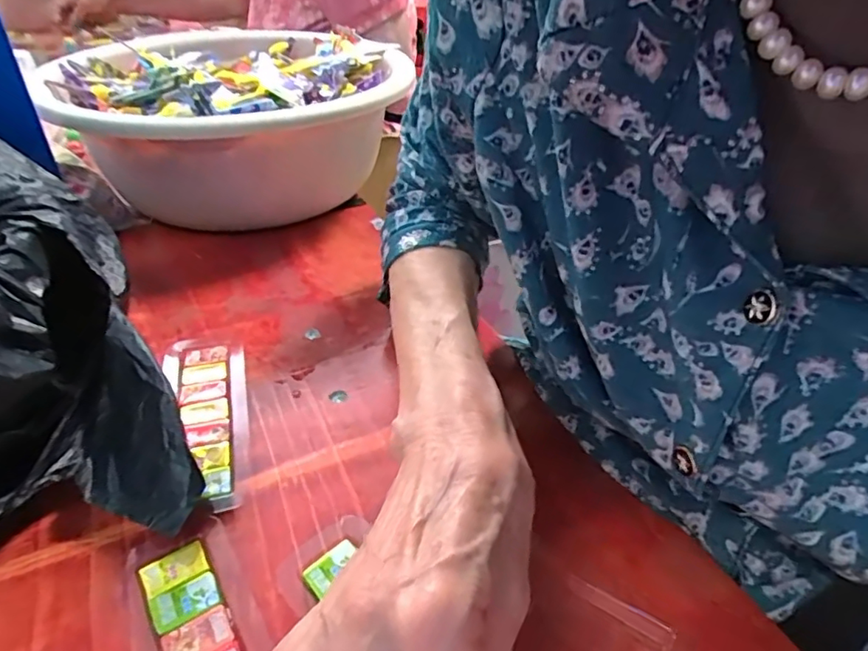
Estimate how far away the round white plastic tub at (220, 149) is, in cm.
55.8
